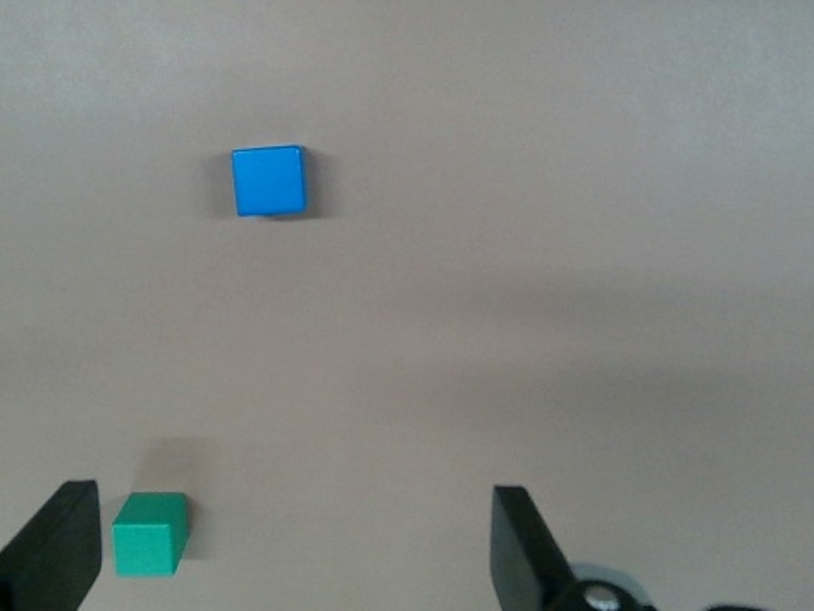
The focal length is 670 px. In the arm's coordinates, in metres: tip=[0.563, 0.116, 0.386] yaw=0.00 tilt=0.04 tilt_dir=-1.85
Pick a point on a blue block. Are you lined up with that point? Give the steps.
Blue block: pixel (267, 174)
Spot straight below the gripper: (334, 258)
Gap right in the picture ≈ -0.048 m
Gap up in the picture ≈ 0.071 m
Picture right, in the arm's axes = (cos(yaw), sin(yaw)) = (cos(0.00), sin(0.00)) = (1.000, 0.000)
Picture up, in the arm's axes = (-sin(yaw), cos(yaw)) = (0.000, 1.000)
Move = gap right × picture right + gap up × picture up = -0.048 × (1.000, 0.000) + 0.071 × (0.000, 1.000) = (-0.048, 0.071) m
Target = tip + move = (0.563, 0.116) + (-0.048, 0.071) = (0.515, 0.187) m
Distance to move = √((-0.048)² + 0.071²) = 0.086 m
Lined up (within 0.02 m)? 0.086 ≥ 0.02, so no
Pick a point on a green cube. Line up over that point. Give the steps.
Green cube: pixel (154, 522)
Spot straight below the gripper: (334, 258)
Gap right in the picture ≈ -0.151 m
Gap up in the picture ≈ -0.214 m
Picture right, in the arm's axes = (cos(yaw), sin(yaw)) = (cos(0.00), sin(0.00)) = (1.000, 0.000)
Picture up, in the arm's axes = (-sin(yaw), cos(yaw)) = (0.000, 1.000)
Move = gap right × picture right + gap up × picture up = -0.151 × (1.000, 0.000) + (-0.214) × (0.000, 1.000) = (-0.151, -0.214) m
Target = tip + move = (0.563, 0.116) + (-0.151, -0.214) = (0.412, -0.098) m
Distance to move = √((-0.151)² + (-0.214)²) = 0.262 m
Lined up to begin with (within 0.02 m)? 0.262 ≥ 0.02, so no
